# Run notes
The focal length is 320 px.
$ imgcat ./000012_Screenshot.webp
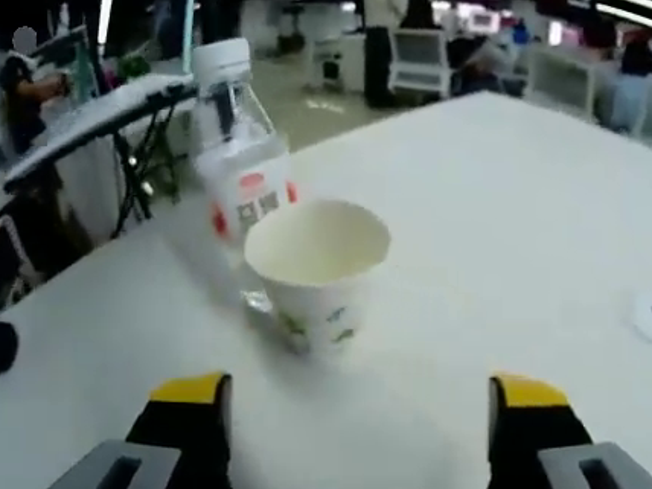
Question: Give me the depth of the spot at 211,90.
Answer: Approximately 146 millimeters

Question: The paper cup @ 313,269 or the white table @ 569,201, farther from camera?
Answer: The white table

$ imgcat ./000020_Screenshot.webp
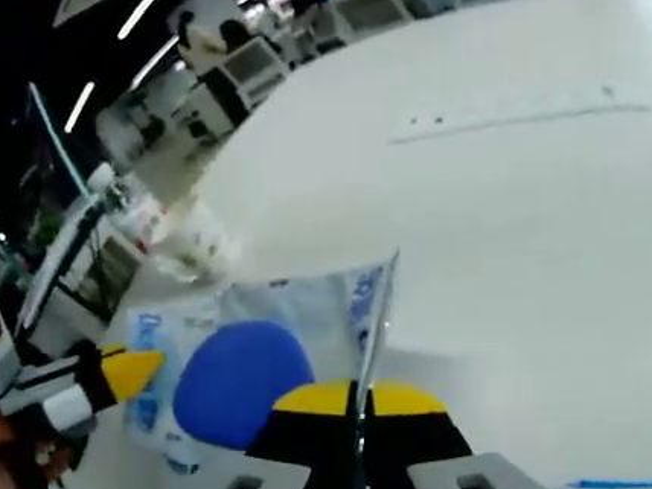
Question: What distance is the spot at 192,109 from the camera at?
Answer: Approximately 3849 millimeters

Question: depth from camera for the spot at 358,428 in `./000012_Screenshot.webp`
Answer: Approximately 156 millimeters

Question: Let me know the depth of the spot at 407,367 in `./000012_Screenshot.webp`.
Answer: Approximately 183 millimeters

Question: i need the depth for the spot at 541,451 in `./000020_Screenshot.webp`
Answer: Approximately 105 millimeters

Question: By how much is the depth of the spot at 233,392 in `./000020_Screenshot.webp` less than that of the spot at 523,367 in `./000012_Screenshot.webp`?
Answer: 24 millimeters

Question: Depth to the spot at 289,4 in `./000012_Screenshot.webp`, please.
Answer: Approximately 4200 millimeters

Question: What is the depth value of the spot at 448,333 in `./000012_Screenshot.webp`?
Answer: Approximately 196 millimeters

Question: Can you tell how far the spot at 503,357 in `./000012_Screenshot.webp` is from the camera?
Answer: Approximately 175 millimeters

